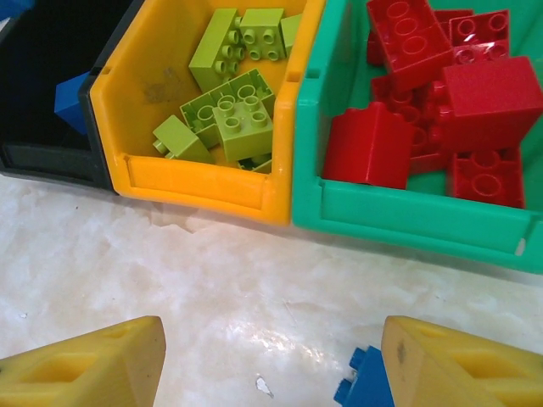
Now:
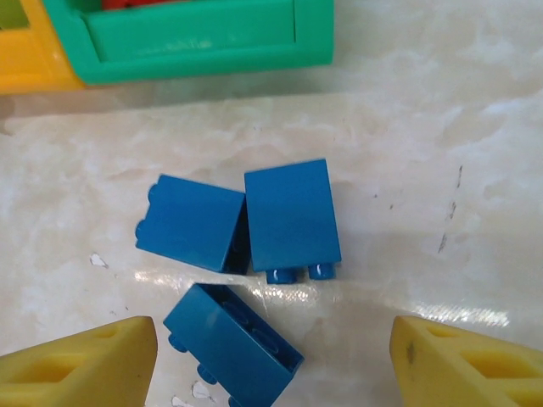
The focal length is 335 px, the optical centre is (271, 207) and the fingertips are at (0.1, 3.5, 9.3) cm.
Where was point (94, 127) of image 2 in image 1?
[273, 248]
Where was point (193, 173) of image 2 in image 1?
[370, 326]
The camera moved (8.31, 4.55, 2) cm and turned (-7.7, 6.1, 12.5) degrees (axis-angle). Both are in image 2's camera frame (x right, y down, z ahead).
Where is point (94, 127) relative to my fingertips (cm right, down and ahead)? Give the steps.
Same point in image 1: (273, 248)
Lens distortion: small
With the camera's turn undone = (273, 248) rotated by (7.7, -6.1, -12.5) degrees = (241, 206)
Disparity in x = 241 - 94 = 147 px
Pixels from centre = 241 - 271 = -30 px
Depth = (focal length × move right - pixels from centre × move ahead) / disparity = (335 × 8.31 - (-30) × 2) / 147 = (2783.85 - (-60)) / 147 = 2843.85 / 147 = 19.3 cm
Right of the camera = (x - centre x) × depth / focal length = (94 - 271) × 19.3 / 335 = -10.2 cm
Down from the camera = (y - centre y) × depth / focal length = (127 - 207) × 19.3 / 335 = -4.6 cm
From the fingertips = (right, down, depth) - fingertips = (-10.2, -4.6, 19.3) - (0.1, 3.5, 9.3) = (-10.3, -8.1, 10.0) cm
Between the fingers? no
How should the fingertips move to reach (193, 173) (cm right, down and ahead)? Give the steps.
Same point in image 1: (370, 326)
Lens distortion: small
With the camera's turn undone = (370, 326) rotated by (7.7, -6.1, -12.5) degrees = (347, 256)
Disparity in x = 347 - 193 = 154 px
Pixels from centre = 347 - 271 = 76 px
Depth = (focal length × move right - pixels from centre × move ahead) / disparity = (335 × 8.31 - 76 × 2) / 154 = (2783.85 - 152) / 154 = 2631.85 / 154 = 17.1 cm
Right of the camera = (x - centre x) × depth / focal length = (193 - 271) × 17.1 / 335 = -4.0 cm
Down from the camera = (y - centre y) × depth / focal length = (173 - 207) × 17.1 / 335 = -1.7 cm
From the fingertips = (right, down, depth) - fingertips = (-4.0, -1.7, 17.1) - (0.1, 3.5, 9.3) = (-4.1, -5.2, 7.8) cm
Between the fingers? no
